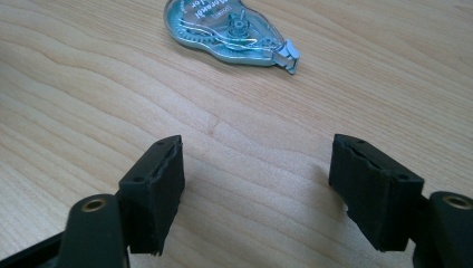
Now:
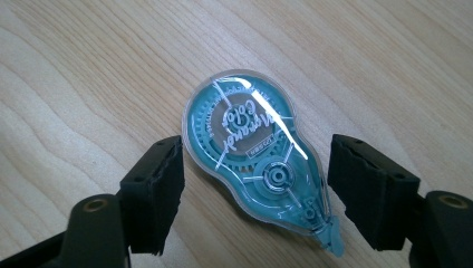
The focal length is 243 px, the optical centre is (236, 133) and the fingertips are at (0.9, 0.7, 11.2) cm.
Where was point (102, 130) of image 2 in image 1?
[103, 45]
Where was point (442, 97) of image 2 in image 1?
out of view
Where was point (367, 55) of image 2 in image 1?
out of view
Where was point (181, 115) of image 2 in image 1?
[162, 25]
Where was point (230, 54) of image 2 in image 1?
out of view
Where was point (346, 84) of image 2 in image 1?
out of view
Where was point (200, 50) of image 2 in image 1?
out of view
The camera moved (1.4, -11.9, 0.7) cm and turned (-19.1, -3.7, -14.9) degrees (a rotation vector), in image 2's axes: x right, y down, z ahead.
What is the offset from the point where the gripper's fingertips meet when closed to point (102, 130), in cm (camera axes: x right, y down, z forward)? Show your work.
Match in image 1: (103, 45)
Lens distortion: small
Without the rotation = (103, 45) rotated by (19.1, 3.7, 14.9) degrees = (138, -97)
Parallax in y = -97 - 130 = -227 px
Pixels from centre = -97 - 133 = -230 px
Depth = (focal length * move down - pixels from centre * move ahead) / parallax = (243 * (-11.9) - (-230) * 0.7) / (-227) = (-2891.7 - (-161)) / (-227) = -2730.7 / (-227) = 12.0 cm
Right of the camera = (x - centre x) * depth / focal length = (102 - 236) * 12.0 / 243 = -6.6 cm
Down from the camera = (y - centre y) * depth / focal length = (130 - 133) * 12.0 / 243 = -0.1 cm
From the fingertips = (right, down, depth) - fingertips = (-6.6, -0.1, 12.0) - (0.9, 0.7, 11.2) = (-7.5, -0.8, 0.8) cm
Between the fingers? no
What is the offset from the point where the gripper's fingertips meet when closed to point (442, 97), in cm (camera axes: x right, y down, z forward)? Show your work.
Match in image 1: out of view, so can't triangulate
Depth by eye: about 12.7 cm
Right of the camera = (x - centre x) * depth / focal length = (442 - 236) * 12.7 / 243 = 10.8 cm
Down from the camera = (y - centre y) * depth / focal length = (97 - 133) * 12.7 / 243 = -1.9 cm
From the fingertips = (right, down, depth) - fingertips = (10.8, -1.9, 12.7) - (0.9, 0.7, 11.2) = (9.9, -2.6, 1.5) cm
Between the fingers? no
